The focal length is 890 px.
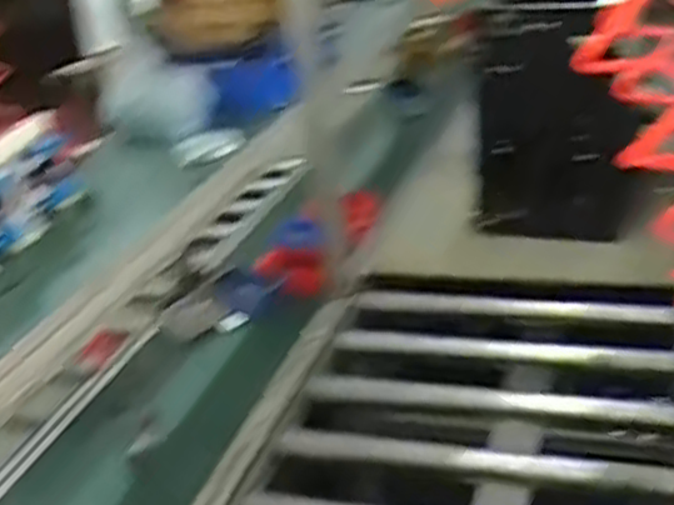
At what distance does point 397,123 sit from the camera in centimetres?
247.5

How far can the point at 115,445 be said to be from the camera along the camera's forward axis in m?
1.38

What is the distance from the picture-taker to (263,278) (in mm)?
1799

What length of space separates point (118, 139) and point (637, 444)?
100.2 cm

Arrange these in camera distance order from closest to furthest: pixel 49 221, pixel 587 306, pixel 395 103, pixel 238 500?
1. pixel 49 221
2. pixel 238 500
3. pixel 587 306
4. pixel 395 103

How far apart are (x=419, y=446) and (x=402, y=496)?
0.10 m

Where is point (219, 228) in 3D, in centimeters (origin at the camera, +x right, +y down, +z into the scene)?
(-30.0, -6.2, 226.3)

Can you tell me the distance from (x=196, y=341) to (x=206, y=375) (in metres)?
0.20

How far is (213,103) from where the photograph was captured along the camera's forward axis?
145.1cm

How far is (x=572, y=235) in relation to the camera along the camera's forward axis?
6.294ft

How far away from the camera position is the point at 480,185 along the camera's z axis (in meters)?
1.94

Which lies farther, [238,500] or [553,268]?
[553,268]

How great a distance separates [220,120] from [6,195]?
17.55 inches

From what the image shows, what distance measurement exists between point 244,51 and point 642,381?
2.882ft

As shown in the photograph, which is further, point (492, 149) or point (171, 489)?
point (492, 149)

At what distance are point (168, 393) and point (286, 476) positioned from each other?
26.5cm

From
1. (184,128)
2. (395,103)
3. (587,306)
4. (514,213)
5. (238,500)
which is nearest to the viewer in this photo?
(238,500)

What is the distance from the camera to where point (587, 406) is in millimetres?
1414

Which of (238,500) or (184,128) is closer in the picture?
(238,500)

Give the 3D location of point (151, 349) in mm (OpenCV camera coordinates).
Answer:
(-363, 190, 1736)

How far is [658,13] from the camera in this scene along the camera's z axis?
1.72 m

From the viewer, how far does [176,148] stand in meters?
1.40

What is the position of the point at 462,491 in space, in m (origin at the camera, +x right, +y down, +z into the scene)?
(0.186, 0.357, 1.327)
